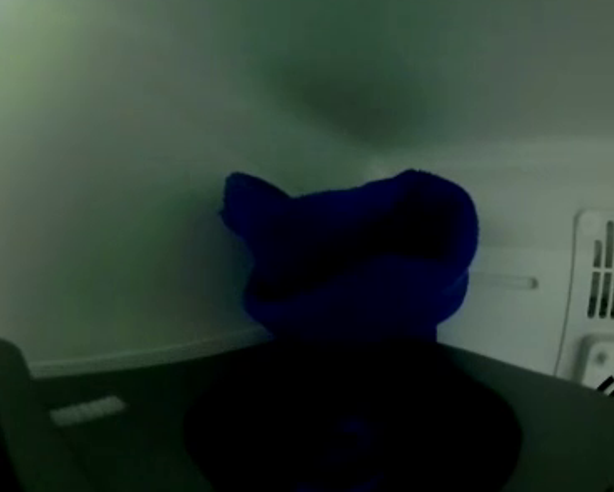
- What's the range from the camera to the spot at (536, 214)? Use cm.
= 8.9
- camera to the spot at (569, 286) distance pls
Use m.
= 0.079
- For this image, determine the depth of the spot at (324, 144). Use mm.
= 119
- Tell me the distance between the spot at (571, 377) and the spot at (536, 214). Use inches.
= 3.3
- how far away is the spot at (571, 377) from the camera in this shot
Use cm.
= 7.4
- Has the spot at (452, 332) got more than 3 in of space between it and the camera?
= yep
